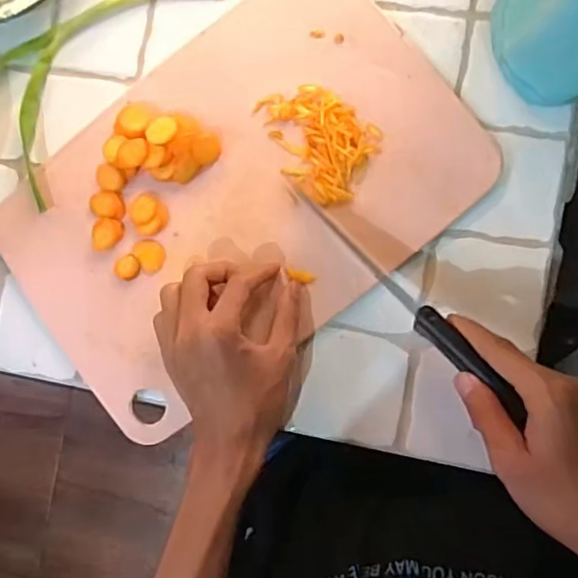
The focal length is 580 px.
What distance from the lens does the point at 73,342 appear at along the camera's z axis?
446mm

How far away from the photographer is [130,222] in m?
0.442

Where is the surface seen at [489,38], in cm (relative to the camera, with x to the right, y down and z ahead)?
(14.7, -18.5, 43.2)

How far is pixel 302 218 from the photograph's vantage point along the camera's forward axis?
0.431 metres

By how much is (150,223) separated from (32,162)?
0.375ft

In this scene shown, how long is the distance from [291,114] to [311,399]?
0.703ft

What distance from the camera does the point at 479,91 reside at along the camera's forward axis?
437mm

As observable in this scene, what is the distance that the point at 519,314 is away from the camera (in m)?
0.422

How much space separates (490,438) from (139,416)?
250 mm

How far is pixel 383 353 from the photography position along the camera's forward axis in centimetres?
42.8

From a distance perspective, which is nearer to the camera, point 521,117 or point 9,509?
point 521,117

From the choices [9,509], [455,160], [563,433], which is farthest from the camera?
[9,509]

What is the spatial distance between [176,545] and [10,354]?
0.690 ft

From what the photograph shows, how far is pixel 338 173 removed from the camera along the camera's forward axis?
426mm

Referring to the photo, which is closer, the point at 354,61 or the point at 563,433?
the point at 563,433

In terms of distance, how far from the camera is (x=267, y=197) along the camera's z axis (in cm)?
43.7

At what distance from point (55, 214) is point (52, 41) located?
14.6cm

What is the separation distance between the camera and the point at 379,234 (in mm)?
429

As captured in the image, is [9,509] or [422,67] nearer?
[422,67]

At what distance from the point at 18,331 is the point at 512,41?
425 mm

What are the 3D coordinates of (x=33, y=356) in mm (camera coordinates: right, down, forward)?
(-205, 54, 452)

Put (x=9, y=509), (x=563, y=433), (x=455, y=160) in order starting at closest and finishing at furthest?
(x=563, y=433), (x=455, y=160), (x=9, y=509)

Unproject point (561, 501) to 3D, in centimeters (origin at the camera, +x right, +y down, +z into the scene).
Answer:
(14.3, 11.2, 31.1)
